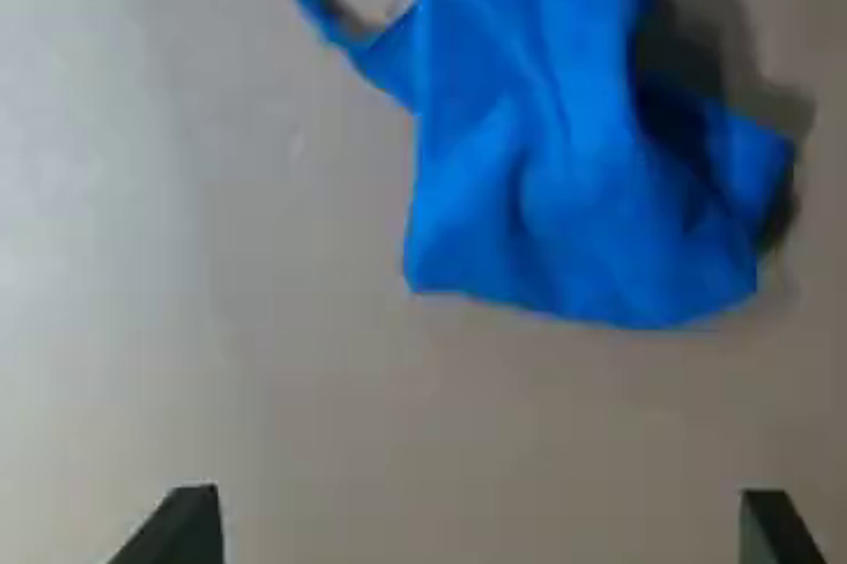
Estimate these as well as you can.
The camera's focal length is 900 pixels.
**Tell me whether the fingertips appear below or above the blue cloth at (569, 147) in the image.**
Below.

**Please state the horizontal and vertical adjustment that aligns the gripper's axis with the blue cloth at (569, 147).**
Right 1 in, then up 2 in.

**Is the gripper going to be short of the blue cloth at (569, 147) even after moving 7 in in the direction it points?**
No.

